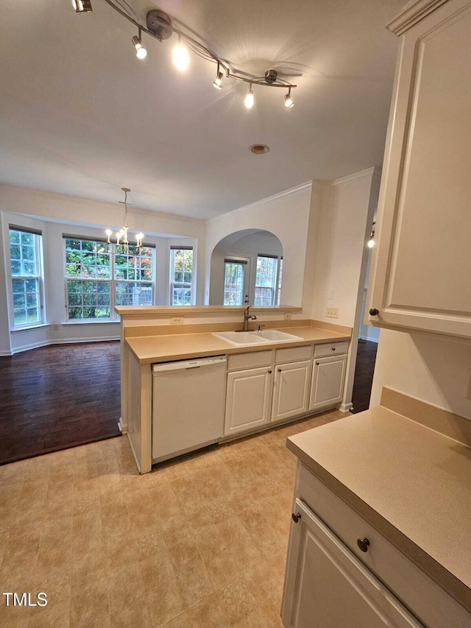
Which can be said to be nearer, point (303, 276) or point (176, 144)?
point (176, 144)

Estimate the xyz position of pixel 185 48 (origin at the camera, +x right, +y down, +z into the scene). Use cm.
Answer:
(-26, -139, 136)

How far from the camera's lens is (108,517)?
159cm

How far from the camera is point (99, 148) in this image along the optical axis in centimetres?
253

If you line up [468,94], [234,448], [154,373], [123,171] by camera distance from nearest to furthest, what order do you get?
[468,94], [154,373], [234,448], [123,171]

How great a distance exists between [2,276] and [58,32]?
4.01 metres

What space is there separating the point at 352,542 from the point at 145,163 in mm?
3338

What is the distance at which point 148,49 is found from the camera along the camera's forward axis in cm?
139

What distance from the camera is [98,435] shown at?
2.38m

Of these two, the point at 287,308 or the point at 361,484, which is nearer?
the point at 361,484

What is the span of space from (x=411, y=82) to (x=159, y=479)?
2529 mm

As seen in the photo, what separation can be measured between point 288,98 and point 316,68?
0.62ft

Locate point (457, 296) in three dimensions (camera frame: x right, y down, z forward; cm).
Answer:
(66, -5, 77)

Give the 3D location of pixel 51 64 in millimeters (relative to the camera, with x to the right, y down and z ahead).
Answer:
(-1078, -1464, 1523)

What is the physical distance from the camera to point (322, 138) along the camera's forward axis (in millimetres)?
2139

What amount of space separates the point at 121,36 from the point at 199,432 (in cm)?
252

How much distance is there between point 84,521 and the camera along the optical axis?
5.13 ft

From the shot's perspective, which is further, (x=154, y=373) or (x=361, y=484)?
(x=154, y=373)

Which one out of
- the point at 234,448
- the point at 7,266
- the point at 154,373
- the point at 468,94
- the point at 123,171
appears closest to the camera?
the point at 468,94

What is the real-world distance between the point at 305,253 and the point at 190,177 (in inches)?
65.8

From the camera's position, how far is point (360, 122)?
1903 millimetres

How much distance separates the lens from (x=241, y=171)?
9.53 feet

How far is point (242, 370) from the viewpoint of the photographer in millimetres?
2229
